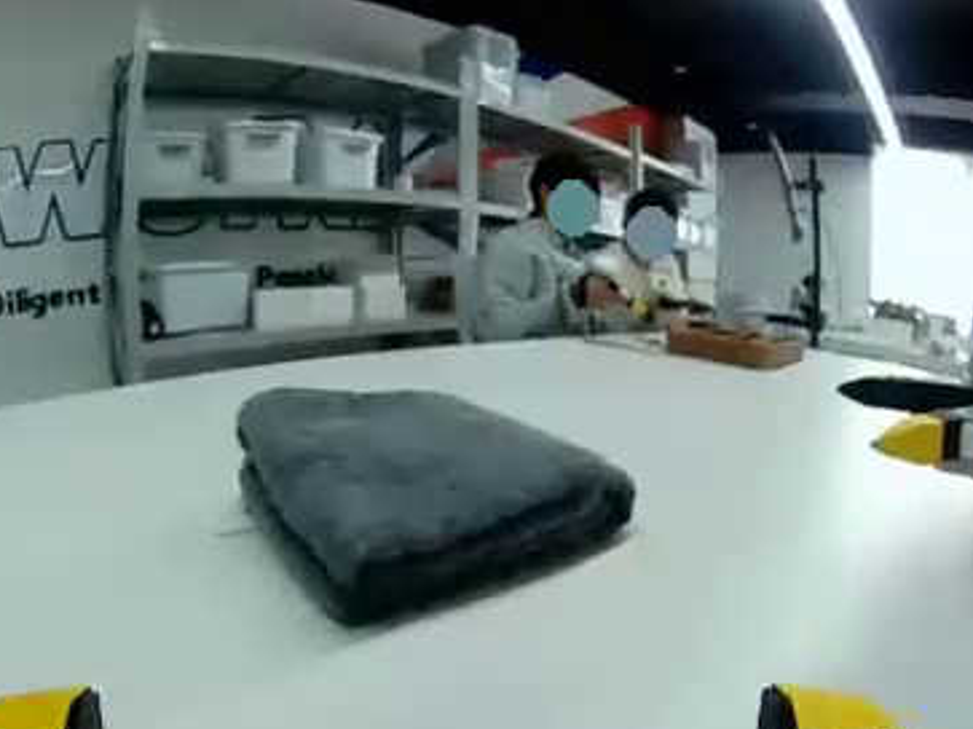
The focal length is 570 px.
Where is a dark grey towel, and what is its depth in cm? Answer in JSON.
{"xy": [408, 499], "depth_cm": 25.5}
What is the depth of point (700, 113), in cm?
423.7
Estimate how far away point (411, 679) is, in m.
0.204
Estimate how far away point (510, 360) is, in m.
1.027
